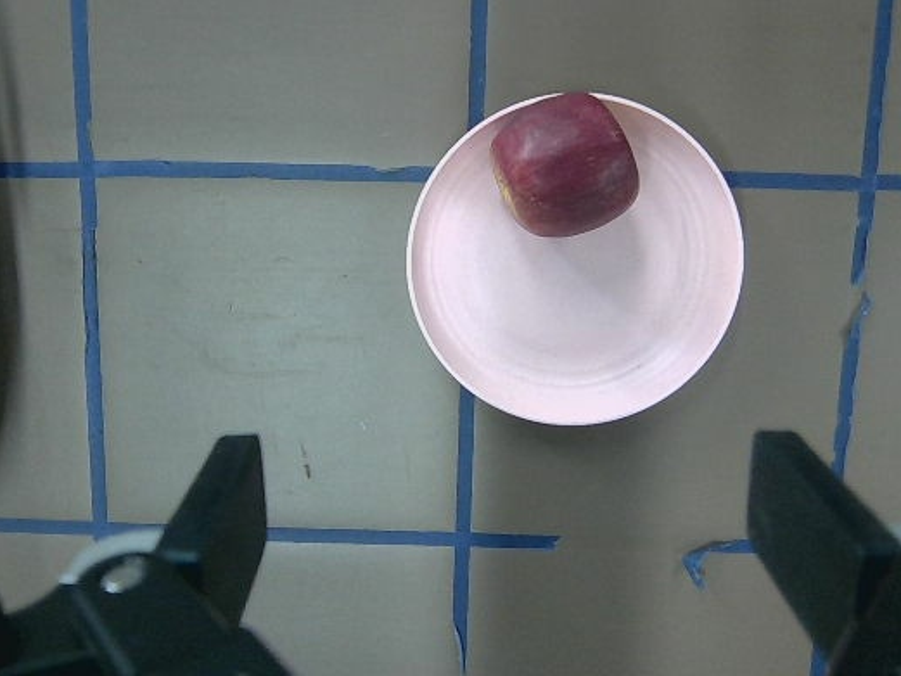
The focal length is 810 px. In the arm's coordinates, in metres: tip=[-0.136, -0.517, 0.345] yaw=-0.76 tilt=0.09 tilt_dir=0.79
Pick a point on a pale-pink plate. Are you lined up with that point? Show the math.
Pale-pink plate: at (571, 339)
Spot straight below the gripper: (477, 257)
Error right in the image ≈ 0.058 m
Error up in the image ≈ -0.052 m
Image right, in the arm's axes = (cos(yaw), sin(yaw)) = (cos(-0.76), sin(-0.76)) = (0.725, -0.689)
Image up, in the arm's axes = (-sin(yaw), cos(yaw)) = (0.689, 0.725)
Move = error right × image right + error up × image up = 0.058 × (0.725, -0.689) + (-0.052) × (0.689, 0.725) = (0.006, -0.078) m
Goal = tip + move = (-0.136, -0.517) + (0.006, -0.078) = (-0.130, -0.595) m
Distance to move = √(0.006² + (-0.078)²) = 0.078 m
Lined up (within 0.02 m)? 0.078 ≥ 0.02, so no
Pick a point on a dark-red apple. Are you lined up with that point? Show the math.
Dark-red apple: at (564, 165)
Spot straight below the gripper: (477, 257)
Error right in the image ≈ 0.044 m
Error up in the image ≈ 0.055 m
Image right, in the arm's axes = (cos(yaw), sin(yaw)) = (cos(-0.76), sin(-0.76)) = (0.725, -0.689)
Image up, in the arm's axes = (-sin(yaw), cos(yaw)) = (0.689, 0.725)
Move = error right × image right + error up × image up = 0.044 × (0.725, -0.689) + 0.055 × (0.689, 0.725) = (0.070, 0.010) m
Goal = tip + move = (-0.136, -0.517) + (0.070, 0.010) = (-0.066, -0.507) m
Distance to move = √(0.070² + 0.010²) = 0.071 m
Lined up (within 0.02 m)? 0.071 ≥ 0.02, so no
